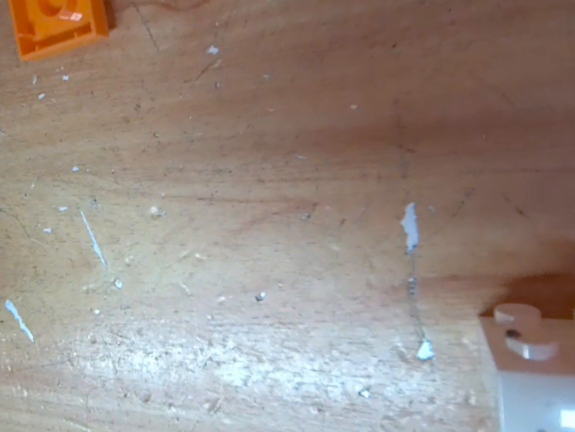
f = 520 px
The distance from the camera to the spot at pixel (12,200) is 18.6 cm.
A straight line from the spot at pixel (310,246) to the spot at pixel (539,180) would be 5.9 cm long.
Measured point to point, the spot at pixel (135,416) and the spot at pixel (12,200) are 9.2 cm apart.
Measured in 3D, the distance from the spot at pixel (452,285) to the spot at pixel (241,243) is 6.0 cm.
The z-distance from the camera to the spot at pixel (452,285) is 16.3 cm.
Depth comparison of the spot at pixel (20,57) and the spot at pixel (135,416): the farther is the spot at pixel (135,416).
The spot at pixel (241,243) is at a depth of 17.2 cm.
